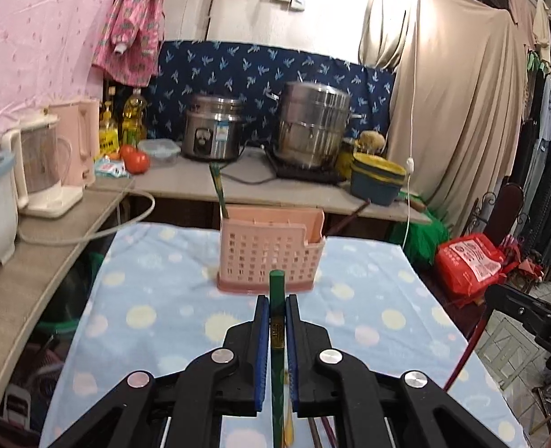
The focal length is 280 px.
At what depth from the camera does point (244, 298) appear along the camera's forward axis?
0.482 metres

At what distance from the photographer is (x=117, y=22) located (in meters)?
0.742

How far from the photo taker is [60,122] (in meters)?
0.501

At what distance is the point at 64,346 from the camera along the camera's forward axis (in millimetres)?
453

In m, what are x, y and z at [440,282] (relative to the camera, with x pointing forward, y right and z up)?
(1.055, 0.738, -0.259)

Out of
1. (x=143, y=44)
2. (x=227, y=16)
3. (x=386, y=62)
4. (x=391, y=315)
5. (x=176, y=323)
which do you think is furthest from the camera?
(x=386, y=62)

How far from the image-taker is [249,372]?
68 millimetres

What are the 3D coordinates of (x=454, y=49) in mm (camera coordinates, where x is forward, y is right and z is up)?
(956, 896, 884)

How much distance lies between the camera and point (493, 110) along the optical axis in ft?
3.312

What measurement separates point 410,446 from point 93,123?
76.8 cm

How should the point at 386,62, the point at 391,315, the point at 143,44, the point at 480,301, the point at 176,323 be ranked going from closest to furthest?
the point at 176,323 < the point at 391,315 < the point at 143,44 < the point at 480,301 < the point at 386,62

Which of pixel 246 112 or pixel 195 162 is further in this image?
pixel 246 112

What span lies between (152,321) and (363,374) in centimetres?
41.3

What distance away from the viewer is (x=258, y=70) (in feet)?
3.755

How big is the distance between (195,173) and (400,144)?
973mm

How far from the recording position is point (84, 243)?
1.465ft

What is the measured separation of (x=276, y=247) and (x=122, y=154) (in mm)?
736

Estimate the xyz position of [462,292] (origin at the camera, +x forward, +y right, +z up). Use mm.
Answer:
(936, 783, -283)

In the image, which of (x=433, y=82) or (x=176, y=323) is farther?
(x=433, y=82)

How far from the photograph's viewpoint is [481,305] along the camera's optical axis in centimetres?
98.7

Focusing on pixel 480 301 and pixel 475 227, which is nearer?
pixel 480 301

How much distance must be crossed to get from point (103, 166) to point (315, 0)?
50.61 inches

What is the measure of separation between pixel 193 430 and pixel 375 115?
1415 mm
